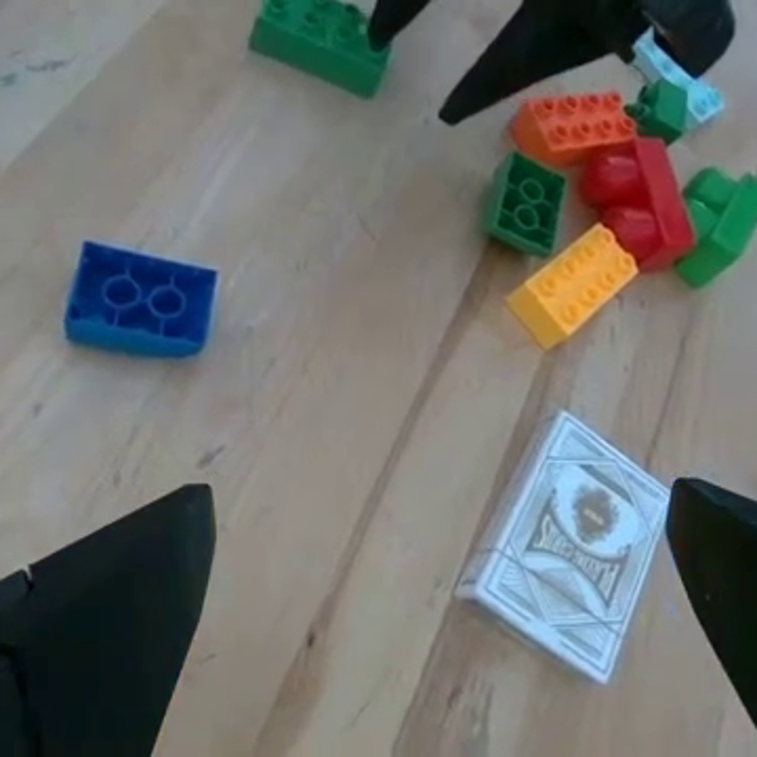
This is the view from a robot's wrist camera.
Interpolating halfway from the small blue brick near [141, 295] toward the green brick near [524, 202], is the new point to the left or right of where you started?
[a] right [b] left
[a]
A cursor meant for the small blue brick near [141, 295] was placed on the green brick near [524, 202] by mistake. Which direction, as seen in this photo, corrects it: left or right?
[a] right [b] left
[b]
